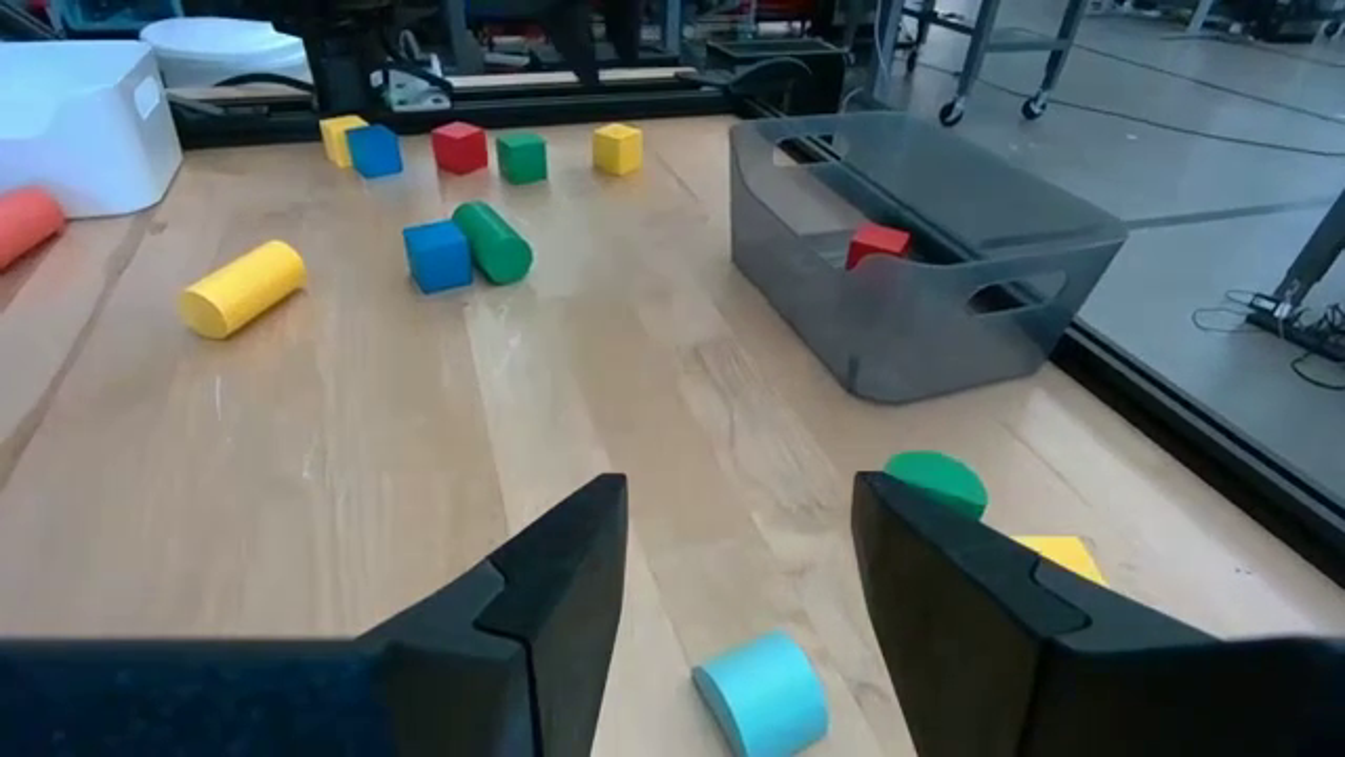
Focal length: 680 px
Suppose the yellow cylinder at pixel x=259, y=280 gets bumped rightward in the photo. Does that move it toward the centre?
yes
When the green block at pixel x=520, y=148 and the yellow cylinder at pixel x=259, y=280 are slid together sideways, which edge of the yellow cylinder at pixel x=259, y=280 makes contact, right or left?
right
